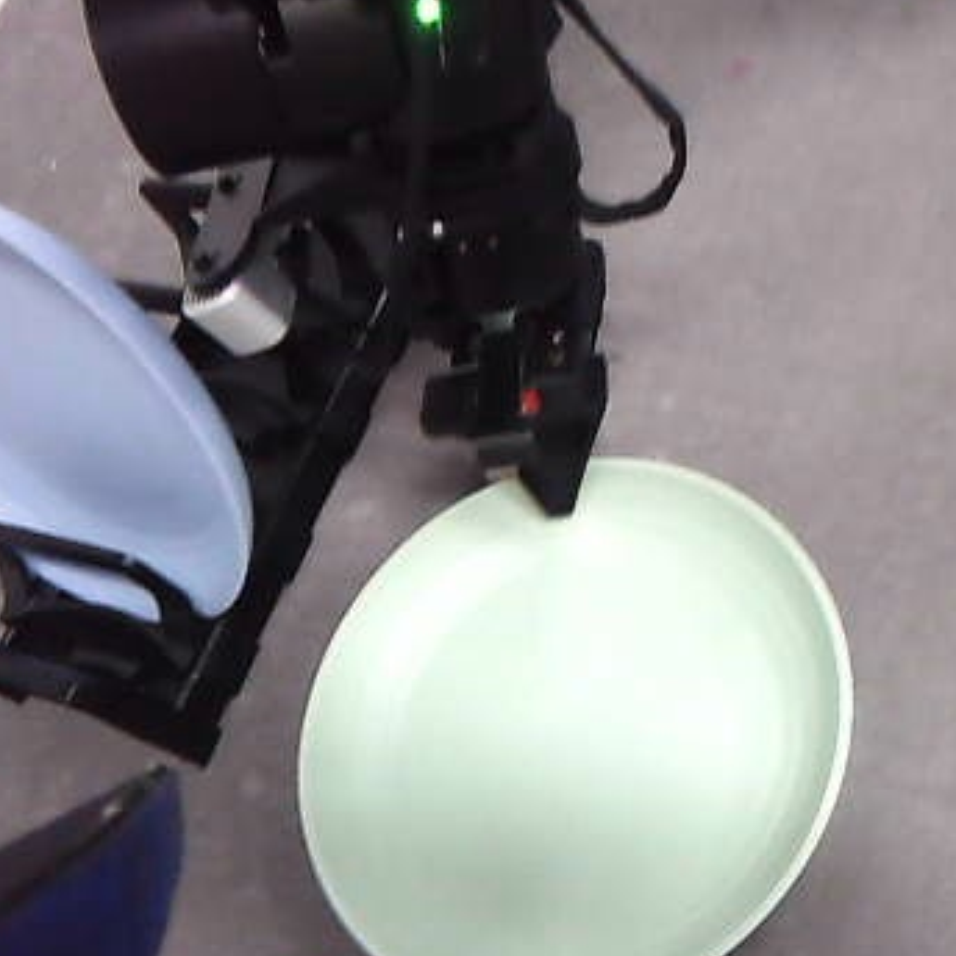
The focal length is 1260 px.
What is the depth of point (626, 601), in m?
0.466
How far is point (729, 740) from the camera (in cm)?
42.9
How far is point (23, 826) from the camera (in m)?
0.519
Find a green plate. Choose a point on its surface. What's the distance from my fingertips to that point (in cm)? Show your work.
Where the fingertips would meet: at (609, 801), depth ≈ 13.3 cm
Green plate: at (576, 743), depth ≈ 45.1 cm
Forward = object depth − fingertip depth = 45.1 − 13.3 = 31.8 cm
Right of the fingertips ≈ -1.2 cm
Down from the fingertips ≈ 4.4 cm
Straight-line distance = √(forward² + right² + down²) = √(31.8² + (-1.2)² + 4.4²) = 32.1 cm
